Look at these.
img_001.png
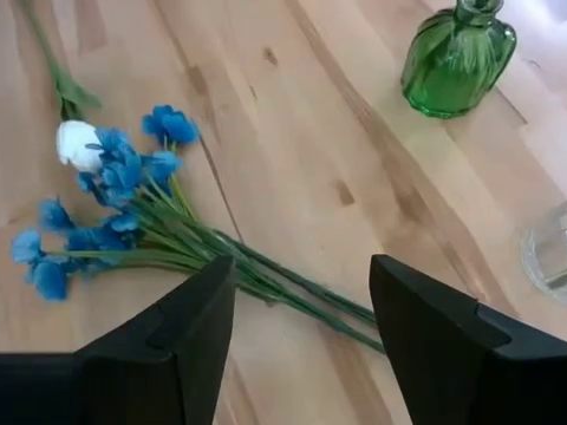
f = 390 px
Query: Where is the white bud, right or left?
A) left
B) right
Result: A)
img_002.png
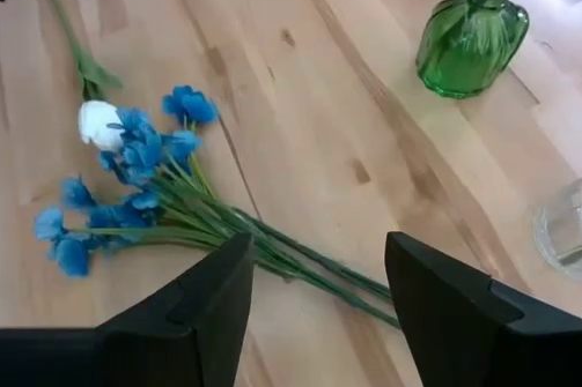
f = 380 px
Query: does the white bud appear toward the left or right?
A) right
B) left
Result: B)
